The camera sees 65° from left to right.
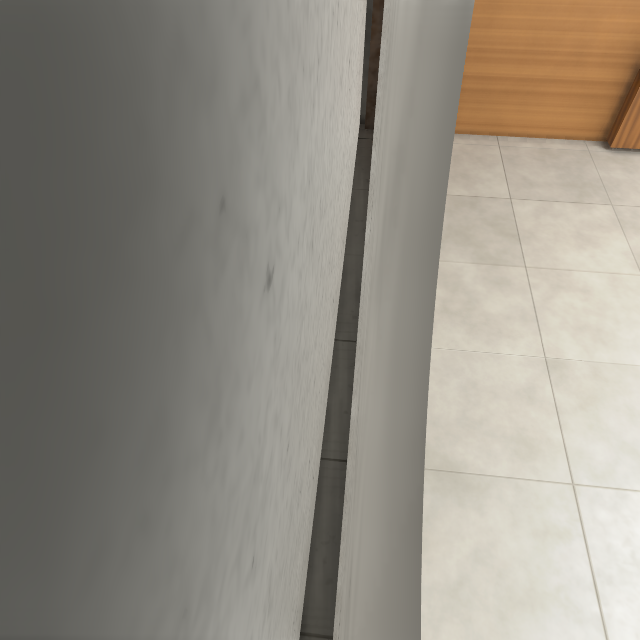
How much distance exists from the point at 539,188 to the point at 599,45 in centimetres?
67.6

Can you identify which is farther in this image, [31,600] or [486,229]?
[486,229]

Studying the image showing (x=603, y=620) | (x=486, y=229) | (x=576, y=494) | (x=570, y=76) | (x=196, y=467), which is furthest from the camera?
(x=570, y=76)

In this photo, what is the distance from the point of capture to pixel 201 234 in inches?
9.33

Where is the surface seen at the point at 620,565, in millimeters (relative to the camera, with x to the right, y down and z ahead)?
(780, 637, 1295)

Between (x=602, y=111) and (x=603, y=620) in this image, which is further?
(x=602, y=111)

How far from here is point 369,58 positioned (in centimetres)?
241.8

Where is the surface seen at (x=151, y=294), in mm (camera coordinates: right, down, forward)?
(-63, -9, 186)

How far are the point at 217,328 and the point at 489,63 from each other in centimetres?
257.9

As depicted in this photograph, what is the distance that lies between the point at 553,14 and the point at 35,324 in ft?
8.862

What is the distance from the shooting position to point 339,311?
186.1cm

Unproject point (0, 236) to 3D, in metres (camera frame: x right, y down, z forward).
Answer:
(-0.068, -0.018, 0.106)

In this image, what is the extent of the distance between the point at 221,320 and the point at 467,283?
5.866 feet

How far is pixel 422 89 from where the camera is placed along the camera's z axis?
3.2 centimetres

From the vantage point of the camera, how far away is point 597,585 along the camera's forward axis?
1266mm

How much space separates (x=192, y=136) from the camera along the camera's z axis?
21.5cm

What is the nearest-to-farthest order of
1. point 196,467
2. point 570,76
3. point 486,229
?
point 196,467 < point 486,229 < point 570,76

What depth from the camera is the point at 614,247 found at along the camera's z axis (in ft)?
6.820

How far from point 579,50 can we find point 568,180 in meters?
0.578

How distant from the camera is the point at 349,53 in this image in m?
1.289

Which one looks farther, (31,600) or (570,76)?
(570,76)

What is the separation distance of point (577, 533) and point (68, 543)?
1517mm

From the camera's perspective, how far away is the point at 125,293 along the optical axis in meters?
0.165
